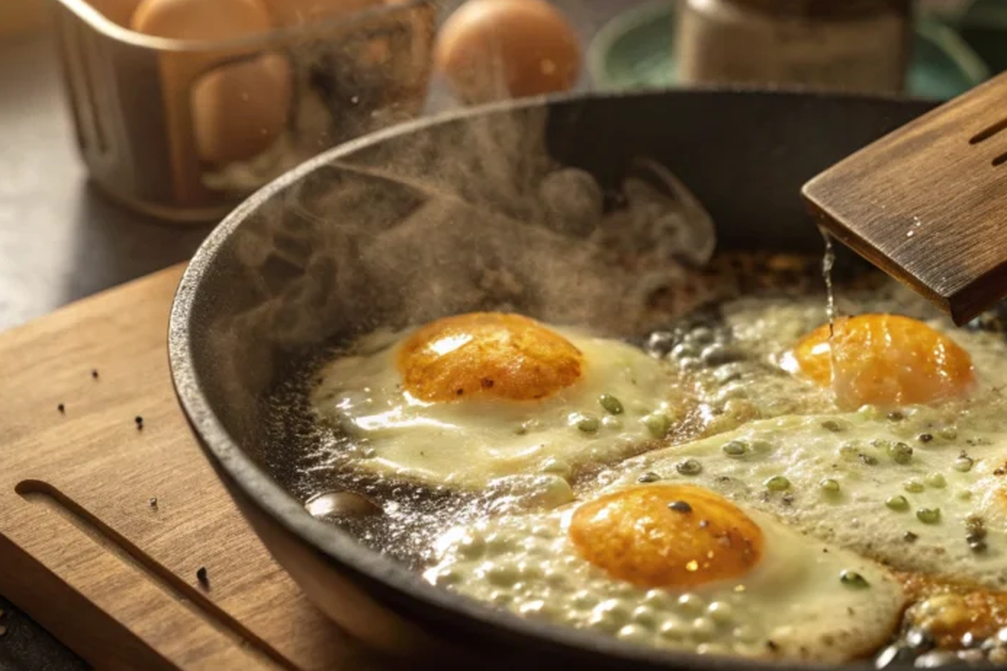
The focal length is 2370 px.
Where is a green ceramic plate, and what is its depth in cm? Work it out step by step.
Position in the image: (655, 68)
Edge pixels: (592, 47), (984, 66)
Size in the image = √((984 − 592)² + (66 − 47)²) = 392 px
Actual size ≈ 12.9 cm
Distance = focal length × actual size ÷ size in the image = 2370 × 12.9 ÷ 392 = 78.0 cm
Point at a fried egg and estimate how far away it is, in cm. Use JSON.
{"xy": [984, 510], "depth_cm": 53.8}
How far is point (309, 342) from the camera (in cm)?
58.6
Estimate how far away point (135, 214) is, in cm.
70.0
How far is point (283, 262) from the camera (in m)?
0.57
